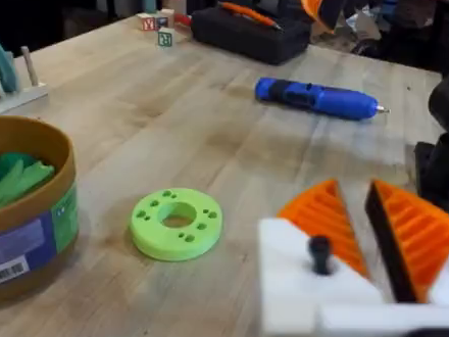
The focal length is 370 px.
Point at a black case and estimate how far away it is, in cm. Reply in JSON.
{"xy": [247, 31], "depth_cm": 77.2}
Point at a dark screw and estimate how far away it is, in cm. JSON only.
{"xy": [321, 252], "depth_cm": 10.7}
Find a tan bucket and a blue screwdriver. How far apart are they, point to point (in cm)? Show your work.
Tan bucket: pixel (34, 230), depth: about 26.6 cm
Blue screwdriver: pixel (314, 97), depth: about 61.6 cm
Gap in the image plane: about 29.8 cm
Depth gap = 61.6 - 26.6 = 35.0 cm
Straight-line distance = sqrt(gap in the image plane^2 + depth gap^2) = sqrt(29.8^2 + 35.0^2) = 46.0 cm
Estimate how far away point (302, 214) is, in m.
0.135
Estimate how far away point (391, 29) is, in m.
1.893
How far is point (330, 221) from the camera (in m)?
0.132
